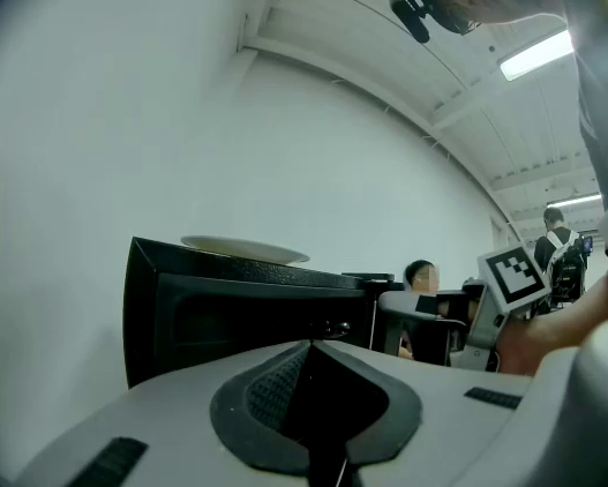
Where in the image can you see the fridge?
[229,307]

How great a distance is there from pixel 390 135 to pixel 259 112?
1.125m

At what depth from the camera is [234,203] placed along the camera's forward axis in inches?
34.18

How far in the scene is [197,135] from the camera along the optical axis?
0.805 m

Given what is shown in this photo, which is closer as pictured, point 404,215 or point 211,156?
point 211,156

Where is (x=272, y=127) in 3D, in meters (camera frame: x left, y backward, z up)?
(0.198, -0.991, 0.735)

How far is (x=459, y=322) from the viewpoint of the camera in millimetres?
126

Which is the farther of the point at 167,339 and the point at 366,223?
the point at 366,223

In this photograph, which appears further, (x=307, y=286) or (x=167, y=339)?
(x=307, y=286)

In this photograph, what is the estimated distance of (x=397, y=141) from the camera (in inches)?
53.38

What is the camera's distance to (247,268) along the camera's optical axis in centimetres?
14.9

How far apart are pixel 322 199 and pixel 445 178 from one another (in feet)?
5.311

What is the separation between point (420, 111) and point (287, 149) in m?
1.527

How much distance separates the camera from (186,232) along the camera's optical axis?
2.496 ft

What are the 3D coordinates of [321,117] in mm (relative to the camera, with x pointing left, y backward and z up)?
(-120, -1124, 925)

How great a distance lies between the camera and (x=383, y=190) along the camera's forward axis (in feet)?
3.955

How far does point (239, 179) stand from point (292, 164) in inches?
12.84

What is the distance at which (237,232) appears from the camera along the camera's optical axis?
0.858 meters
